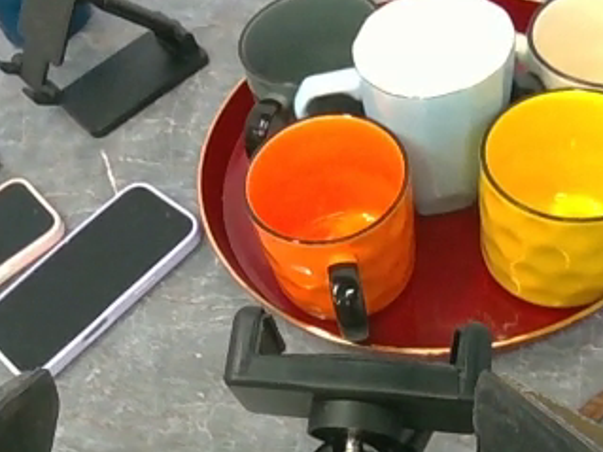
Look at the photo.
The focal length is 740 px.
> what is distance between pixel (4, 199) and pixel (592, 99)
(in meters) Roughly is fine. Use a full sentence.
A straight line from pixel (4, 199) to pixel (592, 99) would be 0.40 m long.
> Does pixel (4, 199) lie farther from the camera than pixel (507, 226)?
Yes
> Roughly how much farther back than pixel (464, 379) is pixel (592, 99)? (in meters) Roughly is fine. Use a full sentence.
The distance from the camera to pixel (592, 99) exceeds that to pixel (464, 379) by 0.19 m.
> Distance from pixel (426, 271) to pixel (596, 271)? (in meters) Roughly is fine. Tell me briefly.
Going straight from pixel (596, 271) to pixel (426, 271) covers 0.10 m.
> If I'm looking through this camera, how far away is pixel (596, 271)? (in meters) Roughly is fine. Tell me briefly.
The scene depth at pixel (596, 271) is 0.37 m.
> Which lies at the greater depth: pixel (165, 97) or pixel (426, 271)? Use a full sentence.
As for pixel (165, 97) and pixel (426, 271), the farther away is pixel (165, 97).
